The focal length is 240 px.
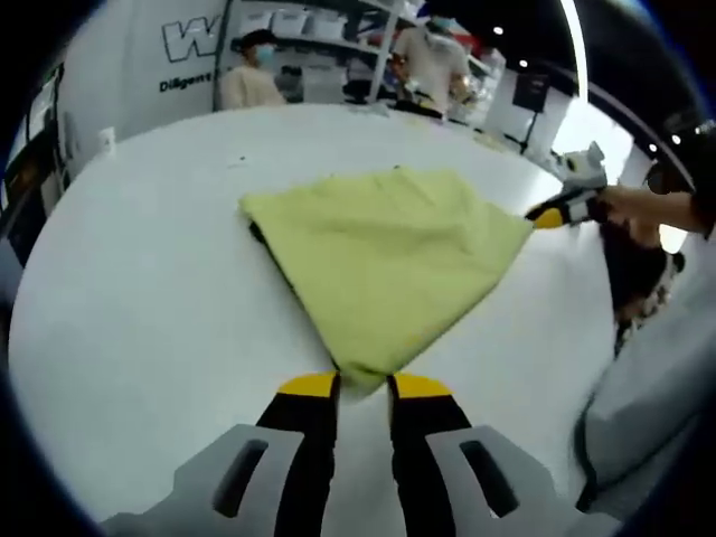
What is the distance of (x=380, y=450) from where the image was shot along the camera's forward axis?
0.342 feet

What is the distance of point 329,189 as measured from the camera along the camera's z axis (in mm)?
276

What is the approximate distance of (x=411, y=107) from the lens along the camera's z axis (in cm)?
125.3

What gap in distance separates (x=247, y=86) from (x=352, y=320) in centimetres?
150.8

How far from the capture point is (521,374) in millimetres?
152

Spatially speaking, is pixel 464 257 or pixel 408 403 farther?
pixel 464 257

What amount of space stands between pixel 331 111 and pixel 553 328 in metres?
0.891

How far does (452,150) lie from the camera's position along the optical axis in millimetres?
629

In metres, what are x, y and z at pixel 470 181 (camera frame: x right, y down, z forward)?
(0.224, -0.182, 0.441)

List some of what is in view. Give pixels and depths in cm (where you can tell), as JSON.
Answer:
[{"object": "white round table", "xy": [134, 302]}, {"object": "yellow-green garment", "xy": [386, 252], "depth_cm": 21.5}]

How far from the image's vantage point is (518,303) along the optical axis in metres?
0.211

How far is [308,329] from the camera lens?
150 millimetres

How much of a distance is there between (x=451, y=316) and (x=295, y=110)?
2.679 ft

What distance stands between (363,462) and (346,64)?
3.212 meters

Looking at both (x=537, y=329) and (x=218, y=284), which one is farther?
(x=537, y=329)

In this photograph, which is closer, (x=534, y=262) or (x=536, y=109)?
(x=534, y=262)

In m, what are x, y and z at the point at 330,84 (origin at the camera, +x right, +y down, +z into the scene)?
(-0.293, -1.627, 1.630)

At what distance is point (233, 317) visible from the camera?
143 millimetres
